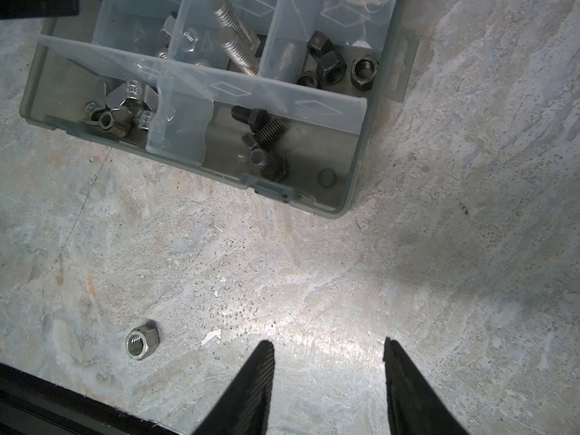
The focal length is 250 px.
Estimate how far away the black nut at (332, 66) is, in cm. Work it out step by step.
Physical size ≈ 2.3 cm
Edges: (317, 76), (344, 60)
Size in pixels = √((344 - 317)² + (76 - 60)²) = 31 px
Distance from the camera = focal length × physical size / size in pixels = 250 × 2.3 / 31 = 18.5 cm
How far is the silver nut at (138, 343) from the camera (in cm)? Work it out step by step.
Physical size ≈ 2.9 cm
Edges: (126, 348), (158, 336)
Size in pixels = √((158 - 126)² + (348 - 336)²) = 34 px
Distance from the camera = focal length × physical size / size in pixels = 250 × 2.9 / 34 = 21.3 cm
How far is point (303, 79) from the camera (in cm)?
19.9
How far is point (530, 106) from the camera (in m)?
0.18
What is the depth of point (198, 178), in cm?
22.9
